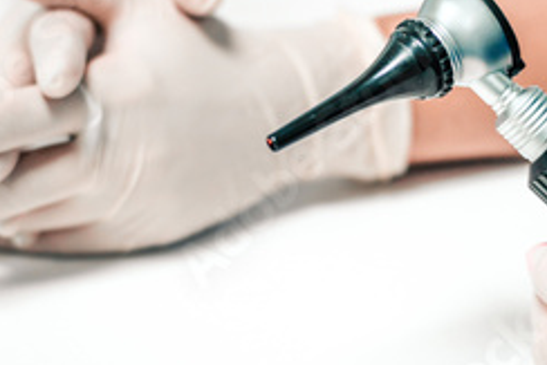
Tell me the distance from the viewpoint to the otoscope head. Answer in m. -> ~0.429 m.
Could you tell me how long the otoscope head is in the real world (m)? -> ~0.074 m.
